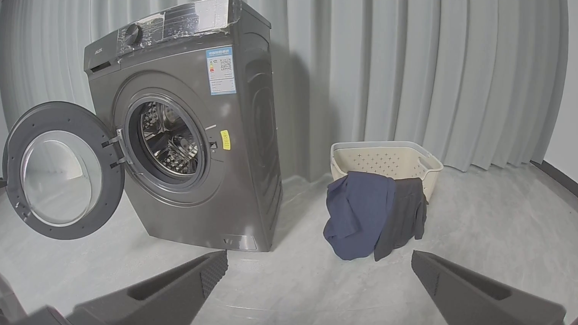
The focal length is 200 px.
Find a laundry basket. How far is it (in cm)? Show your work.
Position in the image: (376, 147)
Edges: (331, 152), (438, 175)
Span in pixels = √((438 − 331)² + (175 − 152)²) = 109 px
Physical span ≈ 40.6 cm
Depth = focal length × physical span / span in pixels = 200 × 40.6 / 109 = 74.5 cm
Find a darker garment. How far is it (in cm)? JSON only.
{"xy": [405, 211], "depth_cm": 60.1}
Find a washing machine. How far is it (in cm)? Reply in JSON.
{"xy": [254, 113], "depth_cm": 55.8}
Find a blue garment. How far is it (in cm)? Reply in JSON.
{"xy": [356, 208], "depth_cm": 57.6}
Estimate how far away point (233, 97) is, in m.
0.45
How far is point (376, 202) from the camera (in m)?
0.57
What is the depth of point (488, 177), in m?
1.14
